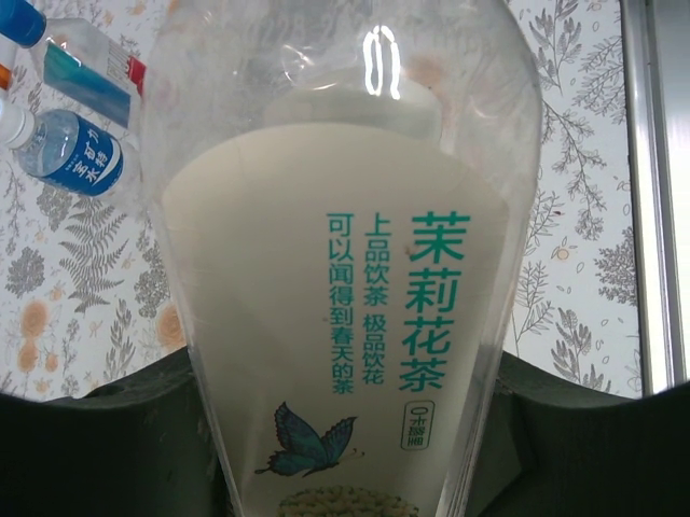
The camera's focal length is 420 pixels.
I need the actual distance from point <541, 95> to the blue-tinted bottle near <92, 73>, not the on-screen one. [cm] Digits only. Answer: 37.6
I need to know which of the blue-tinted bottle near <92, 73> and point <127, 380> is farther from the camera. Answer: blue-tinted bottle near <92, 73>
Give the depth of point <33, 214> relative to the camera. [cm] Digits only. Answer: 49.9
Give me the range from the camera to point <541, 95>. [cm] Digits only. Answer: 31.7
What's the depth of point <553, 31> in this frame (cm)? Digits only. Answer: 33.1
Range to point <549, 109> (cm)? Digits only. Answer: 32.2
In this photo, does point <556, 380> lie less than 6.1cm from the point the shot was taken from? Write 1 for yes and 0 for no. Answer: 0
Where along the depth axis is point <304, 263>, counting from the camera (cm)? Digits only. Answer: 5.4
